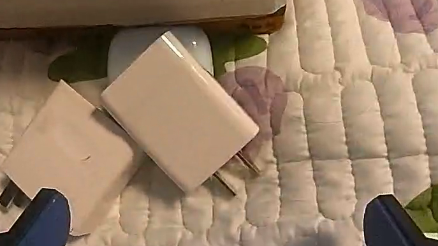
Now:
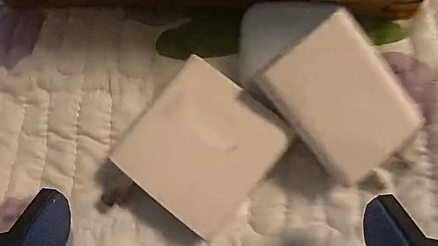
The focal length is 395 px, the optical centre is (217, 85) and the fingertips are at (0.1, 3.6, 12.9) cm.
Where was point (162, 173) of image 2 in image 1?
[37, 179]
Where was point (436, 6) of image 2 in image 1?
[301, 17]
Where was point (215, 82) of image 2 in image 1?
[74, 102]
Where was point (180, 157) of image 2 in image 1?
[50, 166]
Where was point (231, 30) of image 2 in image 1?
[108, 55]
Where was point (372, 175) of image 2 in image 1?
[219, 182]
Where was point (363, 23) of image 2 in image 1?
[216, 40]
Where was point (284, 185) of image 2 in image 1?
[146, 191]
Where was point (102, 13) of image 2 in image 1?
[11, 44]
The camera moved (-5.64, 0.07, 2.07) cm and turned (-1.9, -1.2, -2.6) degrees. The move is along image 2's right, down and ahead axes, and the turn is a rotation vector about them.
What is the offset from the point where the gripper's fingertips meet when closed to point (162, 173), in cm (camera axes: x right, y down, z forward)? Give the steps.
Same point in image 1: (37, 179)
Lens distortion: too large to triangulate
Depth by eye ≈ 13.6 cm
Right of the camera = (x - centre x) · depth / focal length = (162 - 217) · 13.6 / 395 = -1.9 cm
Down from the camera = (y - centre y) · depth / focal length = (173 - 85) · 13.6 / 395 = 3.0 cm
From the fingertips = (right, down, depth) - fingertips = (-1.9, 3.0, 13.6) - (0.1, 3.6, 12.9) = (-2.0, -0.6, 0.7) cm
Would closing now pinch that exact spot? maybe
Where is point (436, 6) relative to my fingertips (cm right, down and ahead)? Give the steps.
Same point in image 1: (301, 17)
Lens distortion: too large to triangulate
Depth by eye ≈ 16.0 cm
Right of the camera ≈ 10.1 cm
Down from the camera ≈ -3.7 cm
From the fingertips = (right, down, depth) - fingertips = (10.1, -3.7, 16.0) - (0.1, 3.6, 12.9) = (10.0, -7.3, 3.1) cm
Would closing now pinch that exact spot? no
